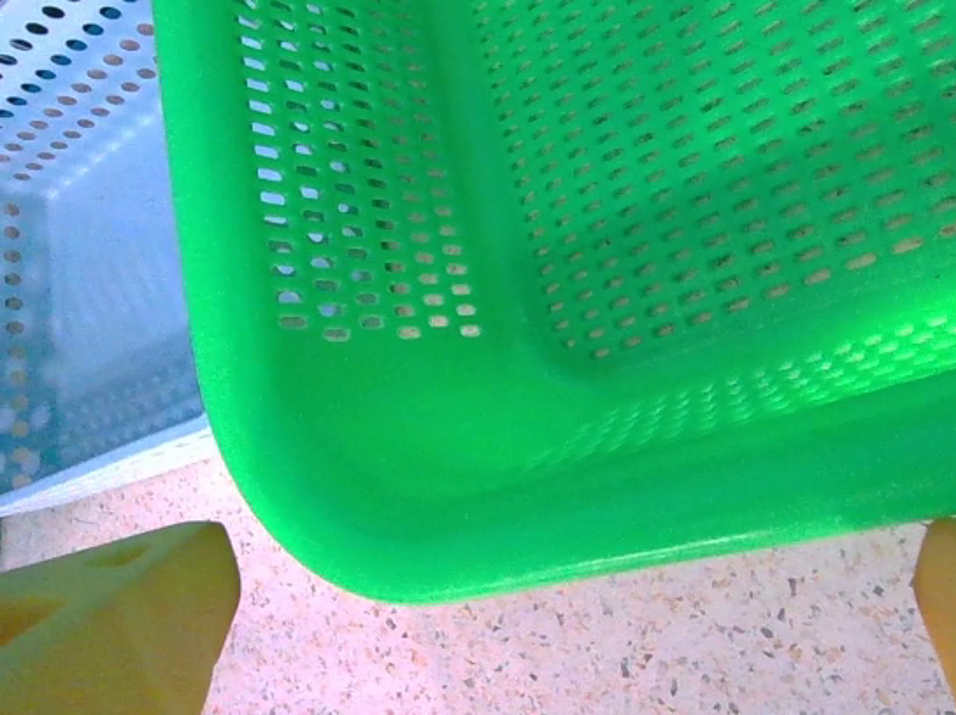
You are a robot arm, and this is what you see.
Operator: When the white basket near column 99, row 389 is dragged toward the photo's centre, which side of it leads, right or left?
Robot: Right.
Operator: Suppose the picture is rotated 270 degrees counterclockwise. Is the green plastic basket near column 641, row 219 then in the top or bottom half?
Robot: Bottom.
